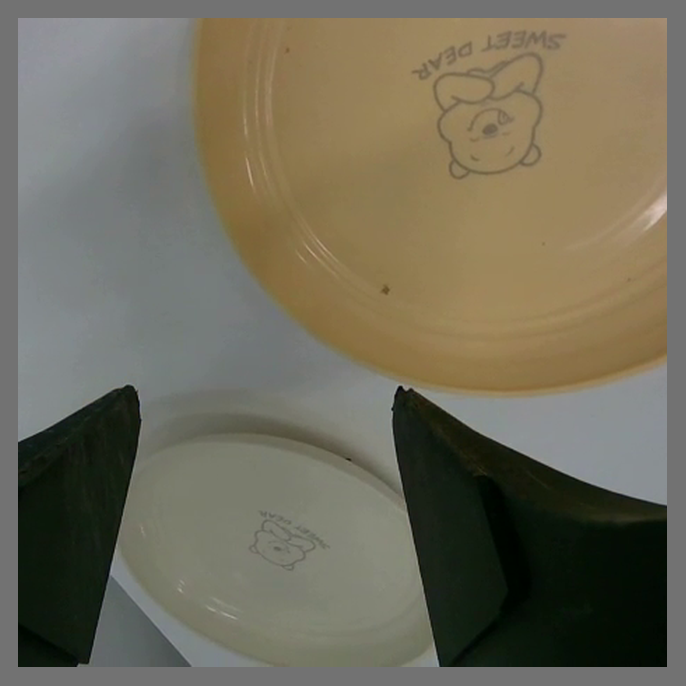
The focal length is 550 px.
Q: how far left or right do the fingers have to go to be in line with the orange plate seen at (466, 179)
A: 7.1 cm right
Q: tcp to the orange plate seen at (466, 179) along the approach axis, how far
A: around 8.5 cm
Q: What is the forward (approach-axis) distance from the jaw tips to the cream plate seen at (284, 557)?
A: around 2.8 cm
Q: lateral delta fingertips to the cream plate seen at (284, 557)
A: 0.4 cm right
